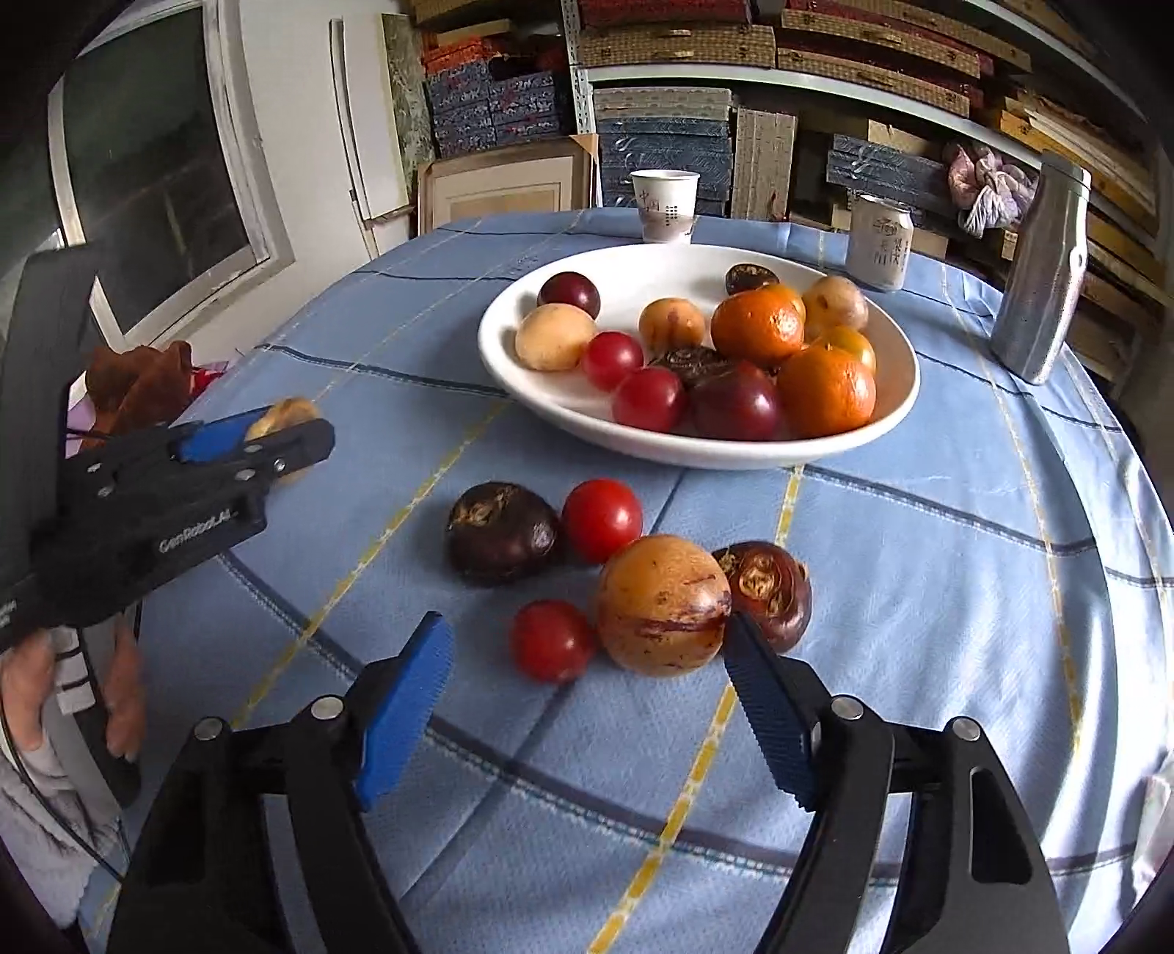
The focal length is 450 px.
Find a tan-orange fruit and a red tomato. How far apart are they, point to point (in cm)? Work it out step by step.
Tan-orange fruit: pixel (756, 326), depth ≈ 18.6 cm
Red tomato: pixel (601, 511), depth ≈ 15.4 cm
Gap in the image plane ≈ 11.0 cm
Depth gap = 18.6 − 15.4 = 3.2 cm
Straight-line distance = √(gap in the image plane² + depth gap²) = √(11.0² + 3.2²) = 11.5 cm
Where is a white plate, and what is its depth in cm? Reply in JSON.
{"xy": [629, 276], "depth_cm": 31.6}
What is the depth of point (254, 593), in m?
0.17
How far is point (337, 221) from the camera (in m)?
1.06
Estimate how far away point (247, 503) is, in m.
0.11
